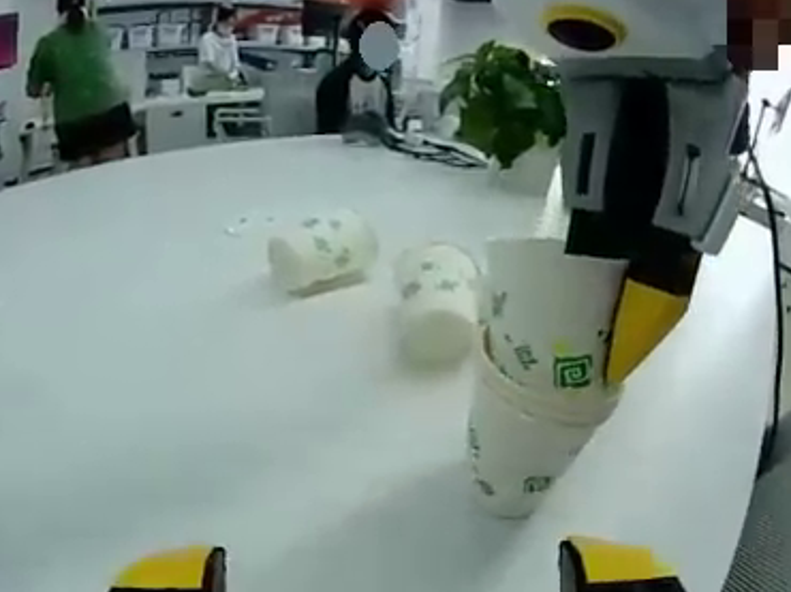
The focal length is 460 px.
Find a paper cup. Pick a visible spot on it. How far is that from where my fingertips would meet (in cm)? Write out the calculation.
Where the fingertips would meet: at (378, 518), depth ≈ 12.4 cm
Paper cup: at (330, 248), depth ≈ 39.3 cm
Ahead = object depth − fingertip depth = 39.3 − 12.4 = 26.9 cm
Right of the fingertips ≈ -4.8 cm
Down from the fingertips ≈ -13.3 cm
Total distance = √(ahead² + right² + down²) = √(26.9² + (-4.8)² + (-13.3)²) = 30.4 cm
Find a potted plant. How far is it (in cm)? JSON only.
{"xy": [507, 92], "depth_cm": 73.9}
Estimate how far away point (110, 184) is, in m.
0.72
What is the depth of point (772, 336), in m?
0.47
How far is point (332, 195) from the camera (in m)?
0.69
